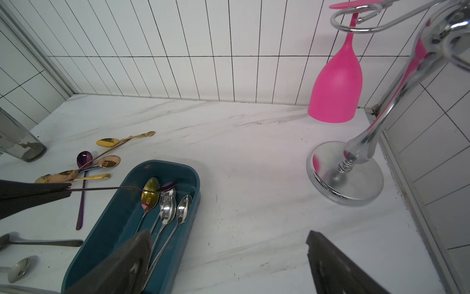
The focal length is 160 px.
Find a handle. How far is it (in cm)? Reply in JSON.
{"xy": [105, 176], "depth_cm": 43.3}
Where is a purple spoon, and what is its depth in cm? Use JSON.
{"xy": [85, 157], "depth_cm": 45.6}
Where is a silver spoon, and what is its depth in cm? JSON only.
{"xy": [185, 203], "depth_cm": 34.7}
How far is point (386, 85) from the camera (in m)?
0.445
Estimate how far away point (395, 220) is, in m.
0.315
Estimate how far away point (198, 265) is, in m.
0.301
